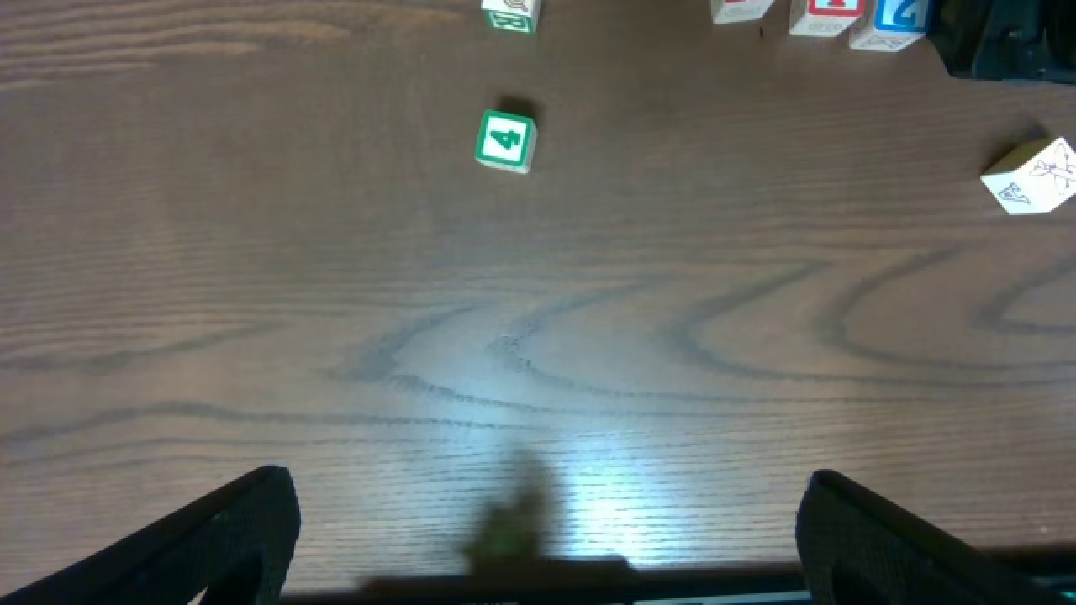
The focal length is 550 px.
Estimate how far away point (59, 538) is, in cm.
40.9
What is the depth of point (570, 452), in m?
0.370
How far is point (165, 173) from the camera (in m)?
0.370
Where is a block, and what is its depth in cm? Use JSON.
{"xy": [510, 133], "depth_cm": 31.9}
